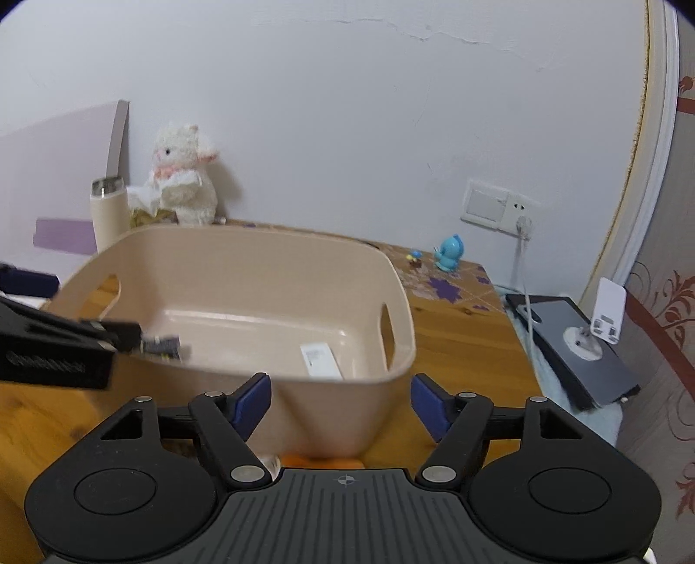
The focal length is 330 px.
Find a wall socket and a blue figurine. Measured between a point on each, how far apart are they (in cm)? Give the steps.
Wall socket: pixel (495, 208), depth ≈ 60.0 cm
Blue figurine: pixel (450, 251), depth ≈ 58.3 cm
Offset in the image plane ≈ 15.1 cm
Depth offset = 60.0 − 58.3 = 1.7 cm
Straight-line distance = √(offset in the image plane² + depth offset²) = √(15.1² + 1.7²) = 15.2 cm
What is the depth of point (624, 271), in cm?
57.4
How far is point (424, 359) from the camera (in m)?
0.386
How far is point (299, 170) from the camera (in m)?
0.610
